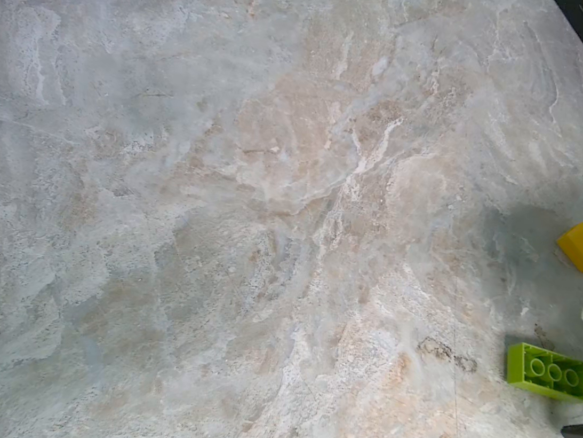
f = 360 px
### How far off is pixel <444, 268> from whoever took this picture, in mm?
327 mm

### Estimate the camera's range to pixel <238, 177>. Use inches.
13.5 in

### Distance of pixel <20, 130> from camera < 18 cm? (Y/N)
N

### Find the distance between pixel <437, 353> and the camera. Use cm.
29.0 cm

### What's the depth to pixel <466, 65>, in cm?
45.6 cm

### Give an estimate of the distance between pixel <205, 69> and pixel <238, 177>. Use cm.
12.4 cm

